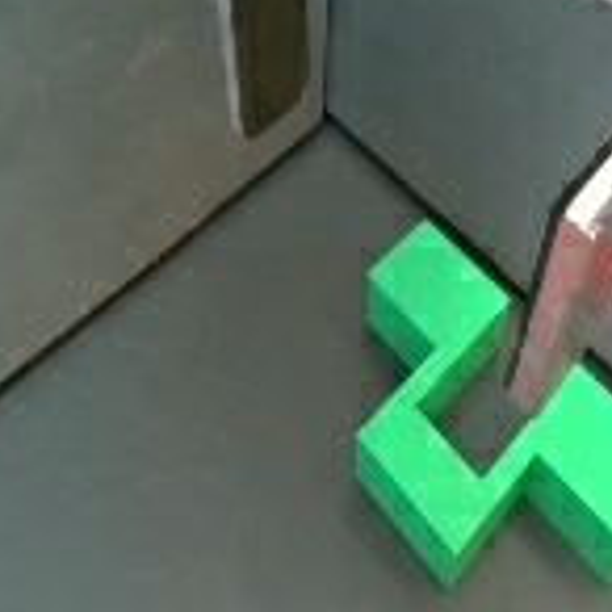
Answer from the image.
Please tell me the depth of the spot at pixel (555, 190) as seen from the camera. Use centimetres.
35.6 centimetres
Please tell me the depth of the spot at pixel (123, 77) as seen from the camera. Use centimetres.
37.6 centimetres
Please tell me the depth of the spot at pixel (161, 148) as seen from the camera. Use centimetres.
38.8 centimetres
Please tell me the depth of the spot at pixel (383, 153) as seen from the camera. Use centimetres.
42.0 centimetres
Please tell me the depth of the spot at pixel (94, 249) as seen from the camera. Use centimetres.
37.1 centimetres
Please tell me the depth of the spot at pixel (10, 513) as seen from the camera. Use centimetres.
32.1 centimetres
